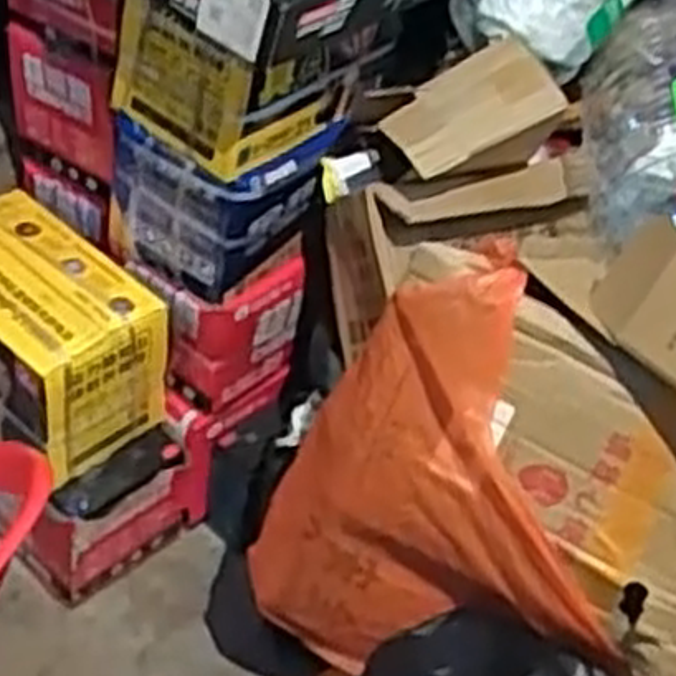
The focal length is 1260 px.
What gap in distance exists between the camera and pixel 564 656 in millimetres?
1297

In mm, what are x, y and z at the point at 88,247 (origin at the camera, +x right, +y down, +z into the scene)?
(-330, -120, 1647)

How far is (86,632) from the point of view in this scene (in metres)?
1.710

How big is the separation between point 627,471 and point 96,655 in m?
0.825

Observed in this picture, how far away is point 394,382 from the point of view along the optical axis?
1.228m

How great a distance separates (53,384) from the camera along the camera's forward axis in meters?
1.497

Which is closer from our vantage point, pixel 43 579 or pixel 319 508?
pixel 319 508

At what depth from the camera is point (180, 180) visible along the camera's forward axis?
4.962 ft

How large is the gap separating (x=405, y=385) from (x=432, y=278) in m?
0.110

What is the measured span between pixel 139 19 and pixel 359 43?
27.8 centimetres

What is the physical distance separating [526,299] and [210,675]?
77.0 centimetres

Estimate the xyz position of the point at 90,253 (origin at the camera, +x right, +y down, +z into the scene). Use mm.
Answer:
(-326, -111, 1638)

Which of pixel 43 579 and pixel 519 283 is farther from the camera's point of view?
pixel 43 579

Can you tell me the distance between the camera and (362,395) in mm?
1253

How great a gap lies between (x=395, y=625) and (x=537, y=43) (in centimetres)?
70.8

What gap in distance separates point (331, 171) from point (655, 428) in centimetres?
57.0

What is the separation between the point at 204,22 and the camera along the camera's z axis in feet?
4.335

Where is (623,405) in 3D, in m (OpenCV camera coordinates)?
(0.260, 0.061, 1.168)

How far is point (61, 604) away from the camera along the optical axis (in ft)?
5.654

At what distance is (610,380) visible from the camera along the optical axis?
1167 mm

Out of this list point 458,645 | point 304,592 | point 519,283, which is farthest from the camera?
point 304,592

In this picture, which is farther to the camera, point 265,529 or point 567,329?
point 265,529

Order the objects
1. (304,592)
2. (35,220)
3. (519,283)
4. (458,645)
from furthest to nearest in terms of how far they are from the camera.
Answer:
1. (35,220)
2. (304,592)
3. (458,645)
4. (519,283)
